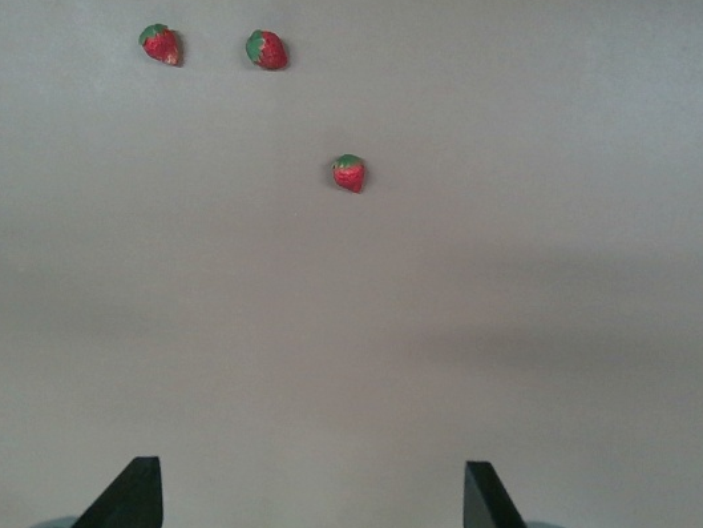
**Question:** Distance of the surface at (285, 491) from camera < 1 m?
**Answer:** yes

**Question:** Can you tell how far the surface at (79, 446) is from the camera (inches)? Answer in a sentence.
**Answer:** The surface at (79, 446) has a depth from the camera of 24.5 in.

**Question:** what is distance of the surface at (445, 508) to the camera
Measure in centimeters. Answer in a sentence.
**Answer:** Measured from the camera, the surface at (445, 508) is 63.8 cm away.

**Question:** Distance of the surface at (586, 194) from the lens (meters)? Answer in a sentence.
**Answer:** In this image, the depth of the surface at (586, 194) is roughly 0.532 m.

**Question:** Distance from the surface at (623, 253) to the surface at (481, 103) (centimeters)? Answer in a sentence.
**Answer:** The direct distance between the surface at (481, 103) and the surface at (623, 253) works out to 22.2 cm.

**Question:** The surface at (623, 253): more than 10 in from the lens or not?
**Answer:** yes

